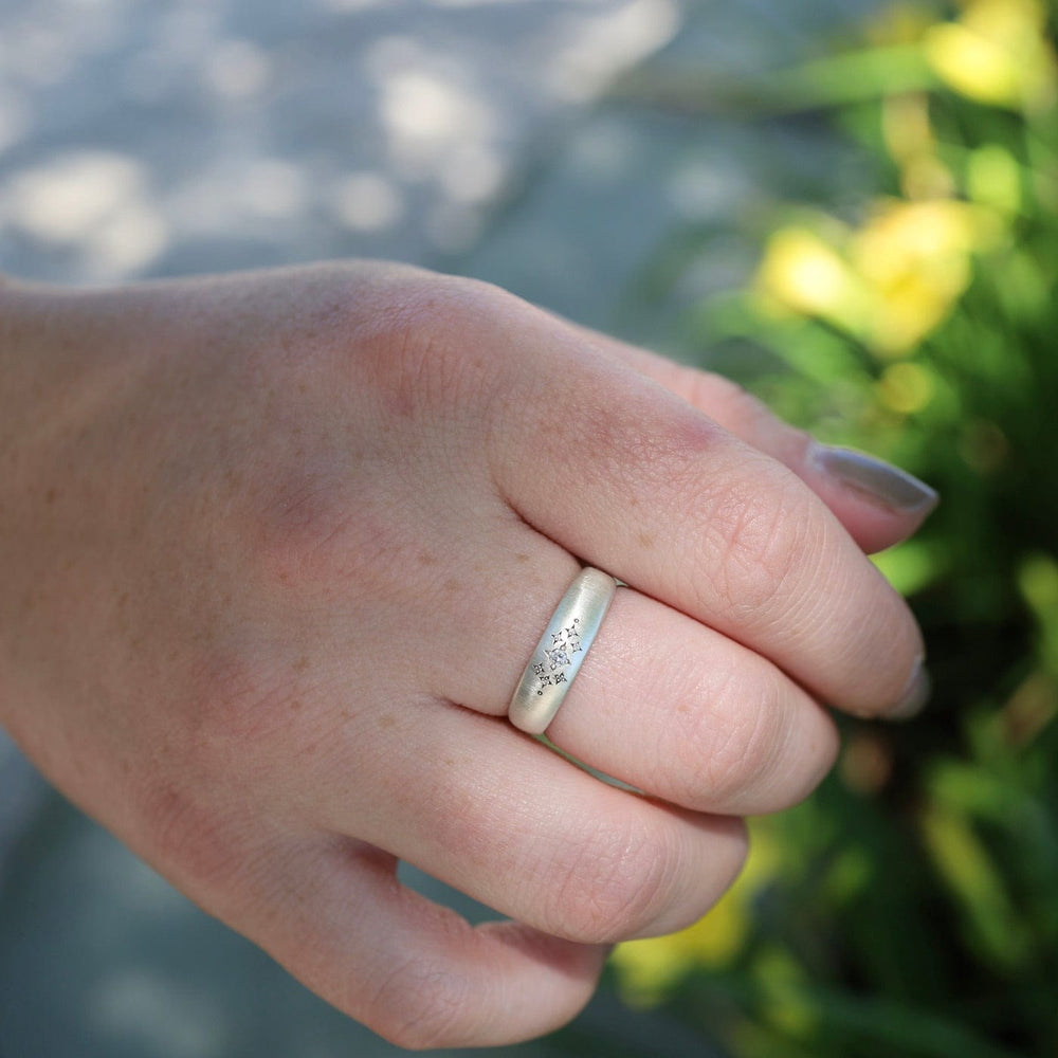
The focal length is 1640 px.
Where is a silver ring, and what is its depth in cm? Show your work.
Pixel: (562, 651)
Edge pixels: (522, 729), (600, 570)
Span in the image = sqrt((600 - 522)^2 + (729 - 570)^2) = 177 px
Real span ≈ 2.0 cm
Distance from the camera = focal length * real span / span in the image = 1640 * 2.0 / 177 = 18.5 cm
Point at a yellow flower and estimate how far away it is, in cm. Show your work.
Pixel: (879, 271)
Edge pixels: (759, 294), (993, 243)
Span in the image = sqrt((993 - 759)^2 + (294 - 243)^2) = 239 px
Real span ≈ 5.8 cm
Distance from the camera = focal length * real span / span in the image = 1640 * 5.8 / 239 = 39.8 cm
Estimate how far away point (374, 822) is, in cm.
19.0
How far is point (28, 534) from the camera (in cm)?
21.3
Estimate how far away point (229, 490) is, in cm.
19.7
